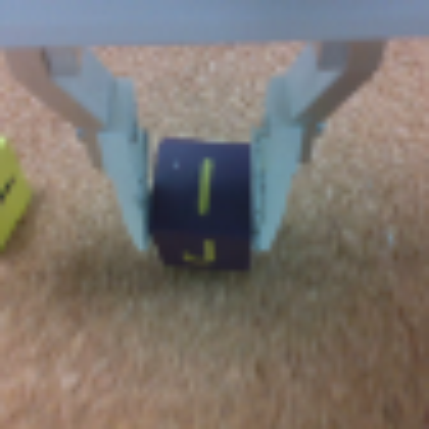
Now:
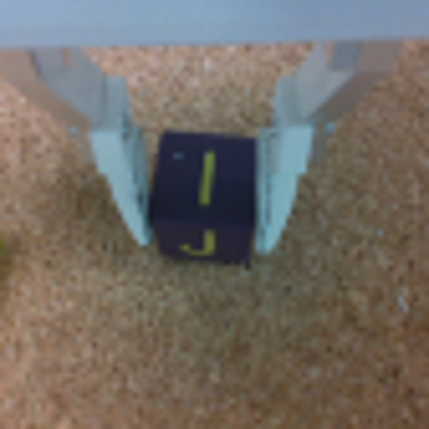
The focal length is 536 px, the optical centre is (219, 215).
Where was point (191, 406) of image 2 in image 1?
[200, 318]
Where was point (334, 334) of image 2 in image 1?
[330, 262]
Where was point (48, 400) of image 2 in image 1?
[68, 315]
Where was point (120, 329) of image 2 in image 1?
[135, 259]
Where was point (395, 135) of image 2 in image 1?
[376, 115]
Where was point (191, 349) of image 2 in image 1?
[200, 274]
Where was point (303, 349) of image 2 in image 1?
[303, 274]
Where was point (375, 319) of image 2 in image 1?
[367, 250]
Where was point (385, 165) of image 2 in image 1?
[369, 136]
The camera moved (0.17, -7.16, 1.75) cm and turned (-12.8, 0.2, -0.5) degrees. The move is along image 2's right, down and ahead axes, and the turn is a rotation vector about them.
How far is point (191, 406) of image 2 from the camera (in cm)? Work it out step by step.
Same point in image 1: (200, 318)
Lens distortion: small
Without the rotation = (200, 318) rotated by (12.8, -0.2, 0.5) degrees = (198, 197)
Shift in y = 197 − 406 = -209 px
Pixels from centre = 197 − 215 = -18 px
Depth = (focal length × move down − pixels from centre × move ahead) / shift = (536 × (-7.16) − (-18) × 1.75) / (-209) = (-3837.76 − (-31.5)) / (-209) = -3806.26 / (-209) = 18.2 cm
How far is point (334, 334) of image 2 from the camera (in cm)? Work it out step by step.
Same point in image 1: (330, 262)
Lens distortion: small
Without the rotation = (330, 262) rotated by (12.8, -0.2, 0.5) degrees = (329, 143)
Shift in y = 143 − 334 = -191 px
Pixels from centre = 143 − 215 = -72 px
Depth = (focal length × move down − pixels from centre × move ahead) / shift = (536 × (-7.16) − (-72) × 1.75) / (-191) = (-3837.76 − (-126)) / (-191) = -3711.76 / (-191) = 19.4 cm
